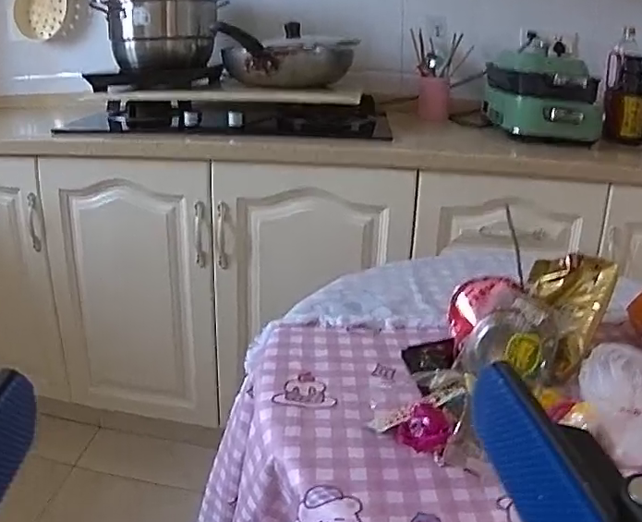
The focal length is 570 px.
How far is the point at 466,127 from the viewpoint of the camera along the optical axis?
133.4 centimetres

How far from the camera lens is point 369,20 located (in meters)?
1.477

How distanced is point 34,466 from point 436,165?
1186 mm

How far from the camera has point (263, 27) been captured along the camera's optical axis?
150.8 centimetres

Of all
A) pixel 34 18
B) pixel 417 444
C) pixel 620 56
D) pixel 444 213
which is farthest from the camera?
pixel 34 18

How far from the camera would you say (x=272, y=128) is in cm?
117.2

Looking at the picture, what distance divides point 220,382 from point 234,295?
235 millimetres

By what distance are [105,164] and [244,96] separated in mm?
326

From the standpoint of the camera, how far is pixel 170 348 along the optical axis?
1.275 m

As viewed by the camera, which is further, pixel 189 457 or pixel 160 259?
pixel 189 457

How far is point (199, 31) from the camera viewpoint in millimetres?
1274

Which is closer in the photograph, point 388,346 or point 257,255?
point 388,346

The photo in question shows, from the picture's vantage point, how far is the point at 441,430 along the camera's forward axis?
1.300 ft

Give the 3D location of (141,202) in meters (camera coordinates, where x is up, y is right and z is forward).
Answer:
(0.119, -0.371, 1.137)

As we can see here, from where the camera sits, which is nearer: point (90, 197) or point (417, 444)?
point (417, 444)

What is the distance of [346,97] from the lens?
3.808ft

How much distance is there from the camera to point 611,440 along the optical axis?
0.381m

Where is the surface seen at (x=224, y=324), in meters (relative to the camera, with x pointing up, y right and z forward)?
(-0.141, -0.208, 1.233)

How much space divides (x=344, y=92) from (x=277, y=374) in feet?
2.683

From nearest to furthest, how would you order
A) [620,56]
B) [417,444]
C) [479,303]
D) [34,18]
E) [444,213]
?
[417,444] < [479,303] < [444,213] < [620,56] < [34,18]

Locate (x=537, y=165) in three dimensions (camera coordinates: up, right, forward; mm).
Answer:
(175, 421, 1036)

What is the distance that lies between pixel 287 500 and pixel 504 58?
3.802 feet

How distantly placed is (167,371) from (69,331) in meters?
0.264
